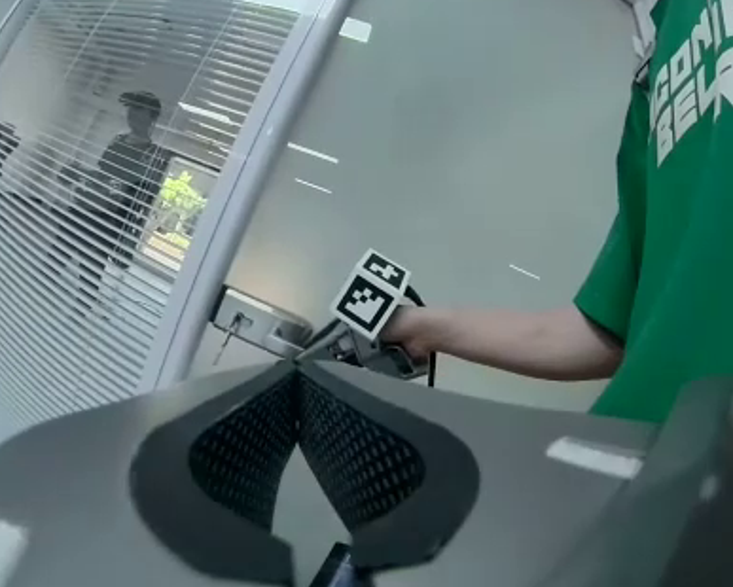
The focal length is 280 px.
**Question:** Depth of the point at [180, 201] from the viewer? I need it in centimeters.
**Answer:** approx. 37.5 centimeters

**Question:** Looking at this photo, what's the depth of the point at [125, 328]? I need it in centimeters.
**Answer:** approx. 38.9 centimeters

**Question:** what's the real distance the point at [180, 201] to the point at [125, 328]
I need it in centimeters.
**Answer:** approx. 24.5 centimeters

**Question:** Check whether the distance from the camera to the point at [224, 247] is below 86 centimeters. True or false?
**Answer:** true

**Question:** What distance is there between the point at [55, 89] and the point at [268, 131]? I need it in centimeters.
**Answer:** approx. 53.9 centimeters

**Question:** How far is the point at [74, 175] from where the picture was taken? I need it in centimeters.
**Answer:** approx. 32.9 centimeters

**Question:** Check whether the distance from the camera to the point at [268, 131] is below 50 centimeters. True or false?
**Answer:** true

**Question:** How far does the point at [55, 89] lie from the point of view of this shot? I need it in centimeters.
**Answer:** approx. 27.8 centimeters

